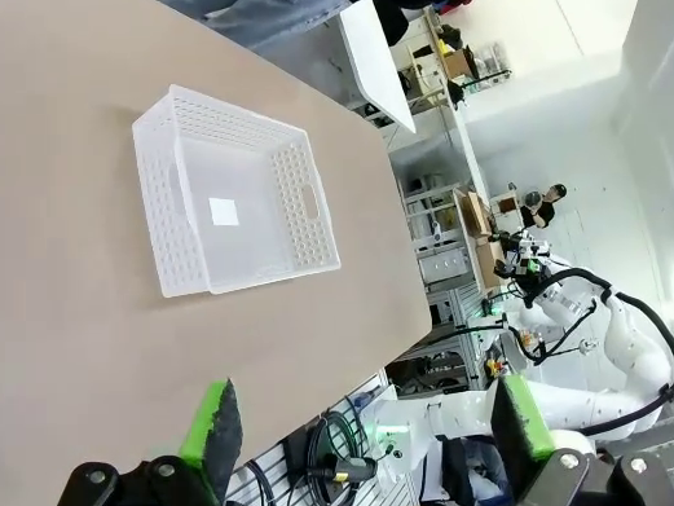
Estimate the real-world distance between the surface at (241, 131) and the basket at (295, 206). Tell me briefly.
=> Between the surface at (241, 131) and the basket at (295, 206), the distance is 0.15 meters.
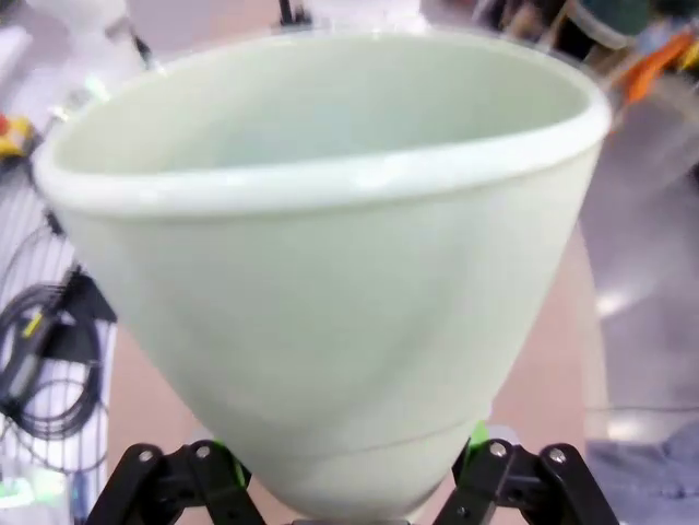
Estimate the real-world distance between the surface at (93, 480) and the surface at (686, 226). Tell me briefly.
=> Between the surface at (93, 480) and the surface at (686, 226), the distance is 3.13 meters.
